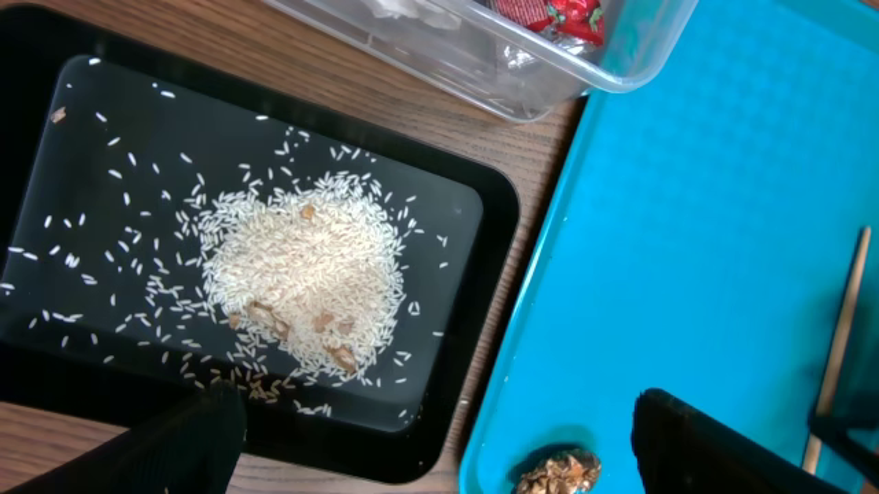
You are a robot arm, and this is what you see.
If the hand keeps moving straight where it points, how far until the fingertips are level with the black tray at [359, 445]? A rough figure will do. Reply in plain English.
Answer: 121 mm or so.
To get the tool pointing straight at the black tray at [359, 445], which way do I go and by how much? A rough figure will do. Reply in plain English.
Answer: Jog 50 mm to the left and 156 mm down.
